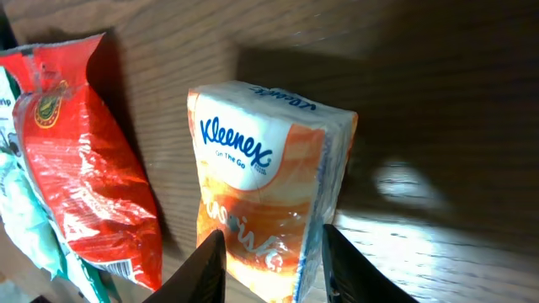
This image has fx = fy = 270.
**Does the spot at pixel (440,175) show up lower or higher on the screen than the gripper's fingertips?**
higher

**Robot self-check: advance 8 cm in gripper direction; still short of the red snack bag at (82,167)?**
no

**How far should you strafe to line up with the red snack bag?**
left: 10.1 cm

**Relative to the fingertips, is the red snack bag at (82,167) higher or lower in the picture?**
higher

